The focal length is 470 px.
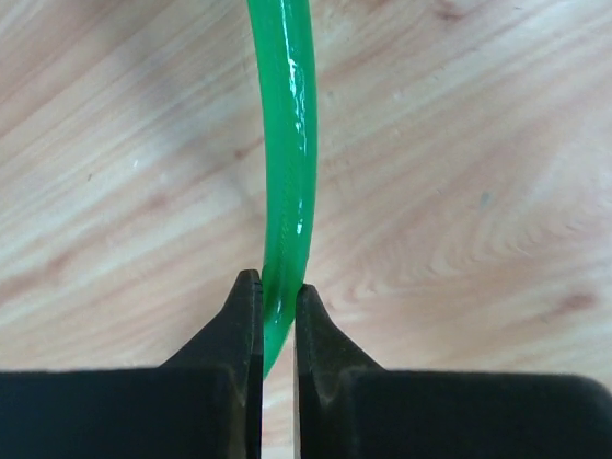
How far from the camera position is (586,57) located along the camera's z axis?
5.56 inches

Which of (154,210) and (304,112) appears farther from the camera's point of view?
(154,210)

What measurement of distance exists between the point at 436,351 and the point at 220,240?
0.12m

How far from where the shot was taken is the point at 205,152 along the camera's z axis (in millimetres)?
159

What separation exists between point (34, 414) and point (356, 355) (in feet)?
0.22

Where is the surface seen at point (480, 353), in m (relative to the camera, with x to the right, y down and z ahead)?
(0.083, 0.059, 0.229)

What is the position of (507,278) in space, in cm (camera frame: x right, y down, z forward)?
(8.3, 2.0, 19.8)

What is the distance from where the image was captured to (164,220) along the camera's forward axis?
177mm

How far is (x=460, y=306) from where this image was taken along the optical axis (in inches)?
8.18

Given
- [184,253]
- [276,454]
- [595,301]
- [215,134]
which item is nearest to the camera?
[215,134]

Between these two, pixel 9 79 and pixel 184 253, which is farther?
pixel 184 253

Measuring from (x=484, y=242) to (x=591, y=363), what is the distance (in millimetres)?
104

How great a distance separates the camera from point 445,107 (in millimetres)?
150

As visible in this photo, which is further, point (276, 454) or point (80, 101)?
point (276, 454)

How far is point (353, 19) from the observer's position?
5.25 inches

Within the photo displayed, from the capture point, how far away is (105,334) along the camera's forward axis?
21.8 cm

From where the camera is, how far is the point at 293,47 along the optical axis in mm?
106

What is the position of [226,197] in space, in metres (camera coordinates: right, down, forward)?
(-0.029, -0.011, 0.170)

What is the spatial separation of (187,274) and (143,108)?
0.07 m

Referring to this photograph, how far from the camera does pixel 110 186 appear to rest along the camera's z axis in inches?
6.57

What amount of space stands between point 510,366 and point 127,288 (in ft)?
0.61

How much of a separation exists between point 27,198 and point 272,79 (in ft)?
0.38

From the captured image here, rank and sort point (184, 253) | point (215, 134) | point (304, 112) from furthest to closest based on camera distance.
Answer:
point (184, 253) > point (215, 134) > point (304, 112)
